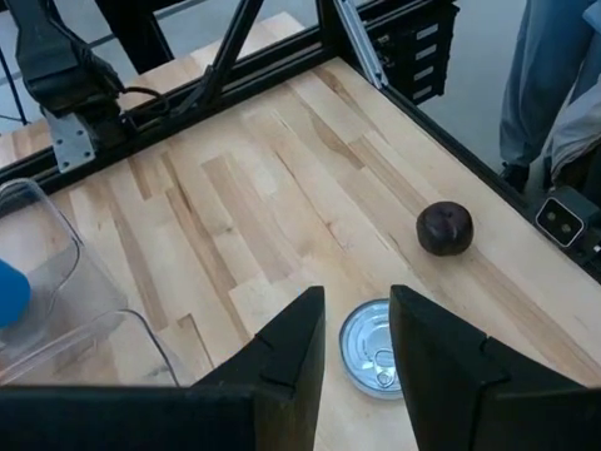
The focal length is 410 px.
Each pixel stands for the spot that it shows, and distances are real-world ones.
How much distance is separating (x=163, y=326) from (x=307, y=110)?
13.70 inches

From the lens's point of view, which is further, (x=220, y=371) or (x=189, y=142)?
(x=189, y=142)

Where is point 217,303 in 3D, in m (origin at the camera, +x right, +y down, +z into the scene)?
(-0.088, 0.084, 0.437)

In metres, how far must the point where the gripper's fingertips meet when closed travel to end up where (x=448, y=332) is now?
0.036

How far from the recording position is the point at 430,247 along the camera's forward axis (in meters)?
0.405

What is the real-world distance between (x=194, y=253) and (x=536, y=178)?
4.500 ft

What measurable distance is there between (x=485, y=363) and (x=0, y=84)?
2.952 meters

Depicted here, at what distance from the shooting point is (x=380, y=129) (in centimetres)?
54.2

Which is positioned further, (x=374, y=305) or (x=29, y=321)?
(x=29, y=321)

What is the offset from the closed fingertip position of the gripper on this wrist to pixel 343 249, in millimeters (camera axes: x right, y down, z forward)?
(32, 7, 339)

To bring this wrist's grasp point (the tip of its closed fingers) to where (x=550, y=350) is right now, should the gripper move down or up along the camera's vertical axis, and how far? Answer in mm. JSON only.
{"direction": "down", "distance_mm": 93}

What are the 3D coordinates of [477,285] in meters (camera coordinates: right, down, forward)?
(0.179, 0.060, 0.398)

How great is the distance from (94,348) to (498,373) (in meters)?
0.458

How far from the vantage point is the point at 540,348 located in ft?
1.164

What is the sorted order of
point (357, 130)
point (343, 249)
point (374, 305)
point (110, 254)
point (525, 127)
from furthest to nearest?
point (525, 127), point (357, 130), point (110, 254), point (343, 249), point (374, 305)

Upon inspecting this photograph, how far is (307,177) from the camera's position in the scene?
51.6cm

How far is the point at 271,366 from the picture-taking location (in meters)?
0.063

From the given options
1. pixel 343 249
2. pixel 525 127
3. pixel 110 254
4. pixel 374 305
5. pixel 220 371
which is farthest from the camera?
pixel 525 127

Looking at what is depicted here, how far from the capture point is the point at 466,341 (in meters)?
0.071

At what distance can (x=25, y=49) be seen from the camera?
0.464 metres

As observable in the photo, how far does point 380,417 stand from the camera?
1.141 ft

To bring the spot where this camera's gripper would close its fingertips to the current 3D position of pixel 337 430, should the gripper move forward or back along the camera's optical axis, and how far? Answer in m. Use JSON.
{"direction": "forward", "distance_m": 0.240}

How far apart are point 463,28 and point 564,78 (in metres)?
1.078

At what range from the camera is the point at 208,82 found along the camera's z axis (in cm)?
58.0

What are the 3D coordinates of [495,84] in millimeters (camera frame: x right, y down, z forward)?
(804, -582, 1630)

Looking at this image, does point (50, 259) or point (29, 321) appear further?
point (50, 259)

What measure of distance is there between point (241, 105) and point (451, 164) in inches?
12.60
